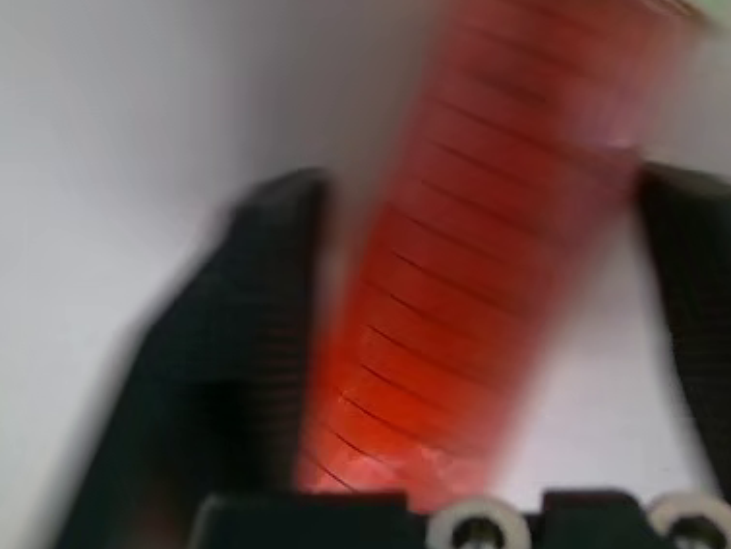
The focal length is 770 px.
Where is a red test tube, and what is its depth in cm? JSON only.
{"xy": [517, 229], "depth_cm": 9.4}
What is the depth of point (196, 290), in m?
0.078
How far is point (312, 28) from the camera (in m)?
0.107
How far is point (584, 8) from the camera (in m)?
0.087
